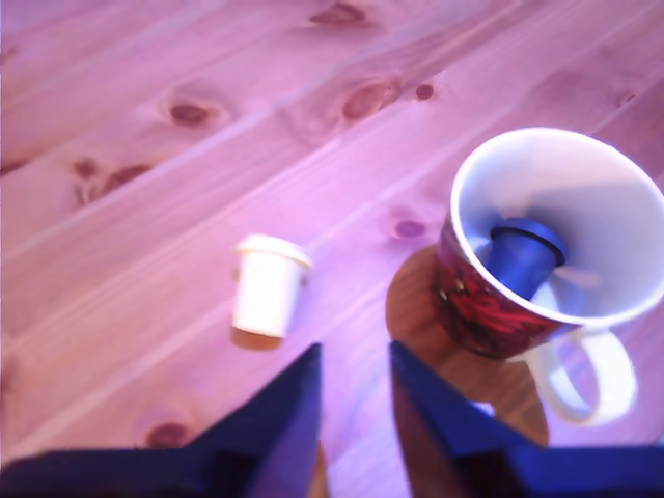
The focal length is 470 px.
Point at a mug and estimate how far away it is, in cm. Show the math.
Position in the image: (561, 178)
Endpoints: (524, 359), (586, 135)
Span in pixels = sqrt((586 - 524)^2 + (359 - 135)^2) = 232 px
Physical span: about 10.3 cm
Depth = focal length * physical span / span in pixels = 470 * 10.3 / 232 = 20.9 cm
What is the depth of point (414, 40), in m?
0.326
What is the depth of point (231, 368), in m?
0.227
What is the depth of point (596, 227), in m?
0.209
